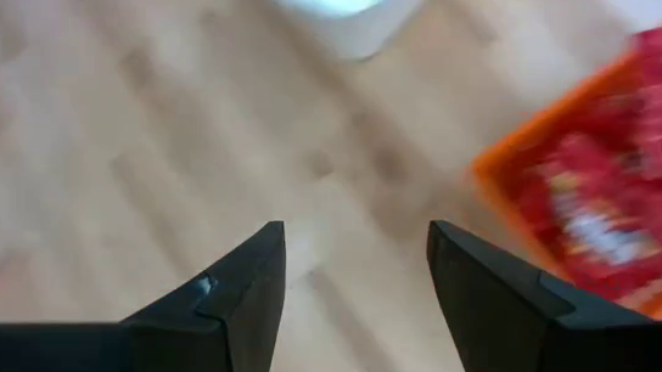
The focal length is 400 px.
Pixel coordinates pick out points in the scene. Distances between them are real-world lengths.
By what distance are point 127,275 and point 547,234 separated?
275 mm

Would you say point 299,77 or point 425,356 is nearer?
point 425,356

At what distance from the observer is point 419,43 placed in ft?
0.911

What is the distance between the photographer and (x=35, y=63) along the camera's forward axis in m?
0.315

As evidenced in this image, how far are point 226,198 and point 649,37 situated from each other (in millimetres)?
269

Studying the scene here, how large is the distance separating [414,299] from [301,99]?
0.519ft

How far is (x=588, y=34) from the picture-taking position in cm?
26.4

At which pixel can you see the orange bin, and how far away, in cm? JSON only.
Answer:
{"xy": [511, 175], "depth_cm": 21.2}

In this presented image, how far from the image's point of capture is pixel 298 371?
0.865 ft

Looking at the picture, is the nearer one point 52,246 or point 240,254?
point 240,254

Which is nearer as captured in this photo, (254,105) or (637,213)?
(637,213)

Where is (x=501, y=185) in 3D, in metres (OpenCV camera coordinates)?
(0.092, 0.000, 0.213)

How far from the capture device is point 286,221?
0.276 m

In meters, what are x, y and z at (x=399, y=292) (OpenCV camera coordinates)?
(0.045, 0.070, 0.261)

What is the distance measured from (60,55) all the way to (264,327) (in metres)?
0.338

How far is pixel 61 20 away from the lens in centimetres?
31.7

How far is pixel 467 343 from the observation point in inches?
3.59

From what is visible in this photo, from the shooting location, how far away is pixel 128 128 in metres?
0.298
